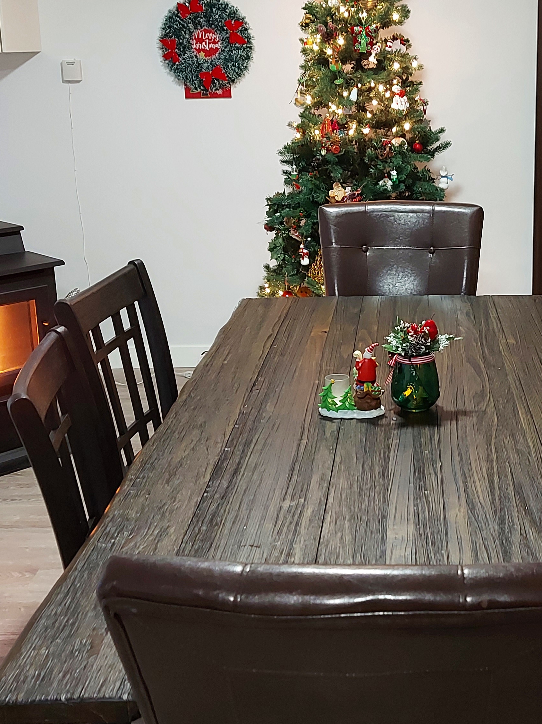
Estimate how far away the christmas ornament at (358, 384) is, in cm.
210.0
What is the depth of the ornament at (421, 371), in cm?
209.3
